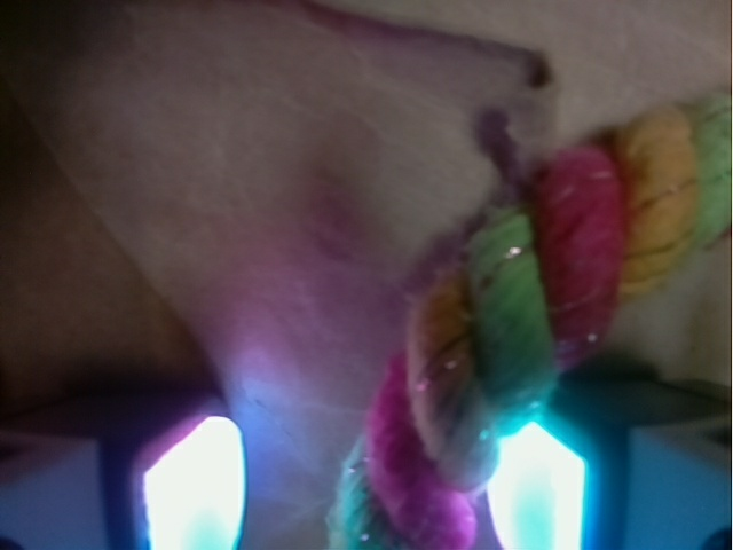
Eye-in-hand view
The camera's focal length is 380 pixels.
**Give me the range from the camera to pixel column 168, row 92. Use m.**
0.072 m

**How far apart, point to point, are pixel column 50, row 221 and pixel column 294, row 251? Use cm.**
5.2 cm

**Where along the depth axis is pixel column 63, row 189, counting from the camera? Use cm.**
7.5 cm

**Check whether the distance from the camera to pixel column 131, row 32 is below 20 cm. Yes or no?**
yes

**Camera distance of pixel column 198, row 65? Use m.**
0.071 m

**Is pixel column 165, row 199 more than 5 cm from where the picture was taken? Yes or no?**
yes

